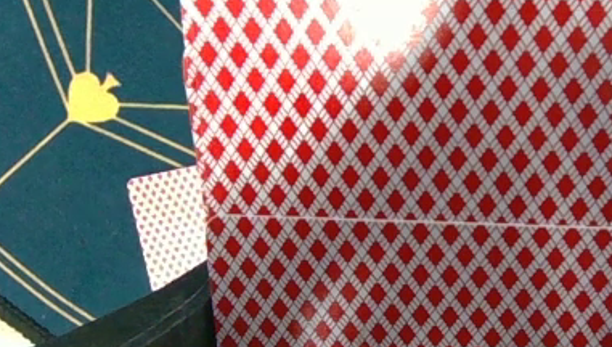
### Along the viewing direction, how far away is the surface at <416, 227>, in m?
The distance between the lens and the surface at <416, 227> is 0.091 m.

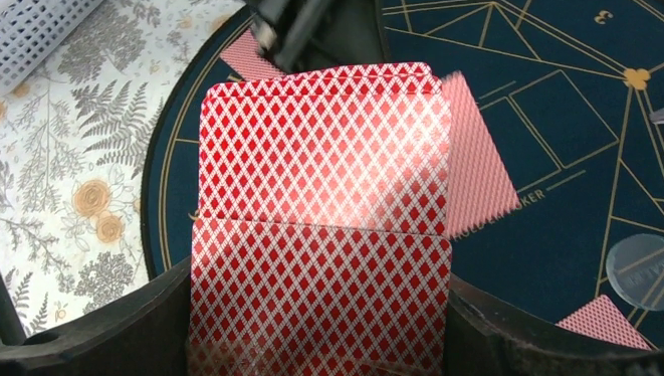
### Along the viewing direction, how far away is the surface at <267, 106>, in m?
The distance between the lens and the surface at <267, 106> is 0.113 m.

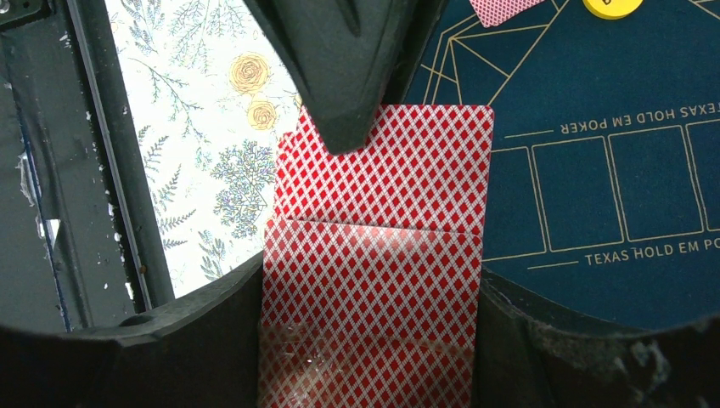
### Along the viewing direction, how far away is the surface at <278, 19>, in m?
The distance between the lens and the surface at <278, 19> is 0.099 m.

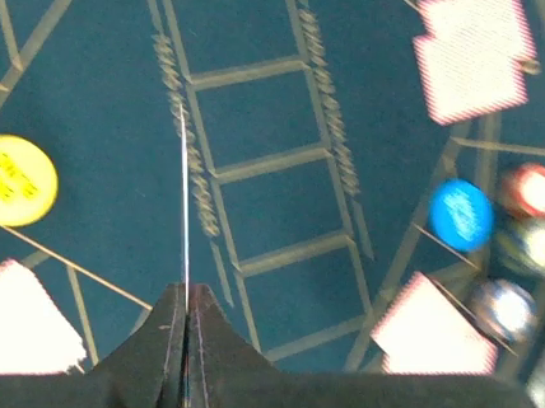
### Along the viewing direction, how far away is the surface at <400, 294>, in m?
The distance between the lens and the surface at <400, 294> is 0.412 m.

